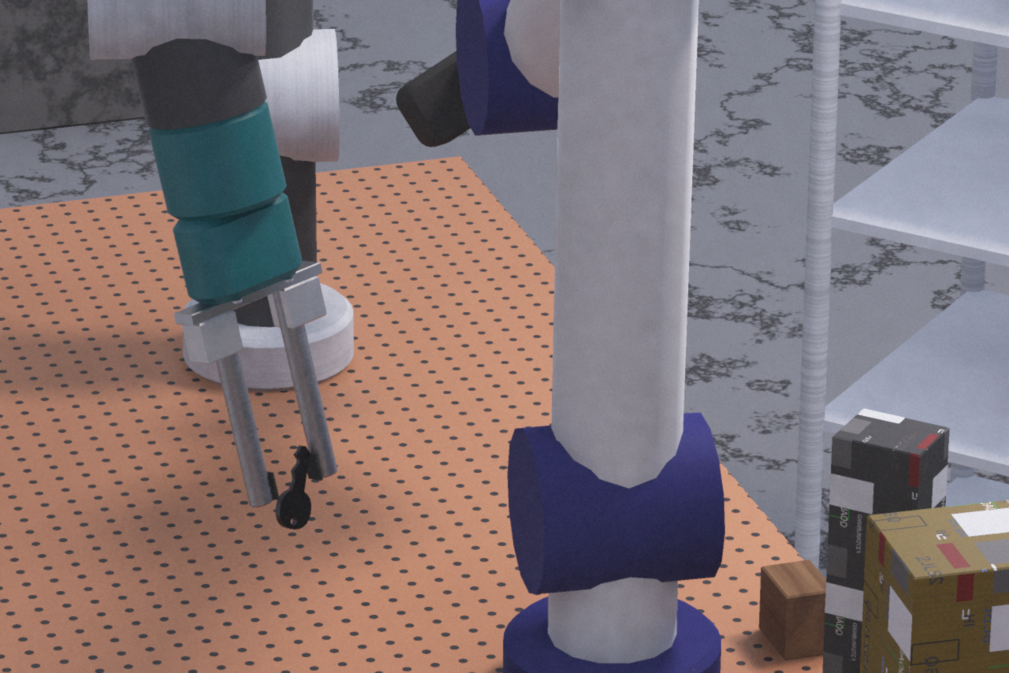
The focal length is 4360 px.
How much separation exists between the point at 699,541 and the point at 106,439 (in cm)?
49.3

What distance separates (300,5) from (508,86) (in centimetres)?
26.6

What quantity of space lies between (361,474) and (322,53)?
0.257 m

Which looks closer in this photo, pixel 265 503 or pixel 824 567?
pixel 265 503

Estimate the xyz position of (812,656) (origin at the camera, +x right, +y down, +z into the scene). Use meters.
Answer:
(0.166, 0.173, 2.354)

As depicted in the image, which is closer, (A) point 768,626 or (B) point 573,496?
(B) point 573,496

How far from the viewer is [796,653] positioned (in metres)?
2.349

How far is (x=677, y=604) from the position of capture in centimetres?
233.4

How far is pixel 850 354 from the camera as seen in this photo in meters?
4.407

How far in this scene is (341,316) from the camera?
2.679 m

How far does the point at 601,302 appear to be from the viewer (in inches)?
86.03

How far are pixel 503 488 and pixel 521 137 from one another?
242.7 centimetres

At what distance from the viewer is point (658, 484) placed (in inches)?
87.92

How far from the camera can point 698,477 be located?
2.238 m

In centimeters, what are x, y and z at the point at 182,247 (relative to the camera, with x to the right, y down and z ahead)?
(-16.2, -4.5, 218.8)

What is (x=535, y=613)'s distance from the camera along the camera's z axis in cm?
232.3

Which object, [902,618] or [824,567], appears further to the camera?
[824,567]
